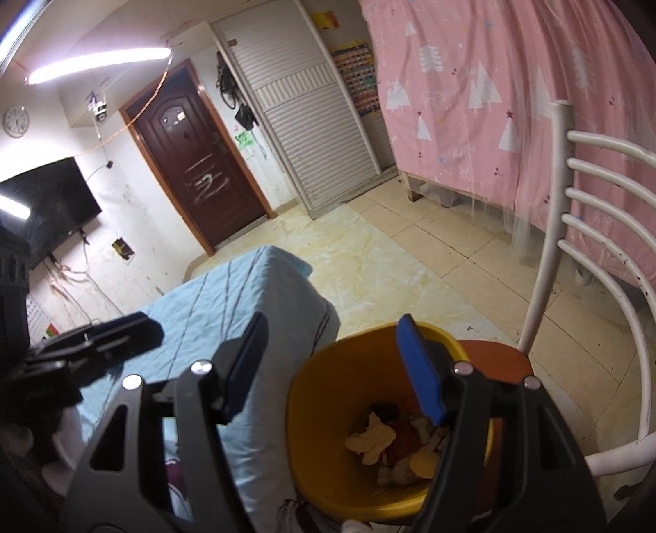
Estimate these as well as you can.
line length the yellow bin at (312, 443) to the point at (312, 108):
210 centimetres
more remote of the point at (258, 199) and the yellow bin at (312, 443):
the point at (258, 199)
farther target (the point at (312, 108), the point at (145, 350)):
the point at (312, 108)
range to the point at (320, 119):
184 centimetres
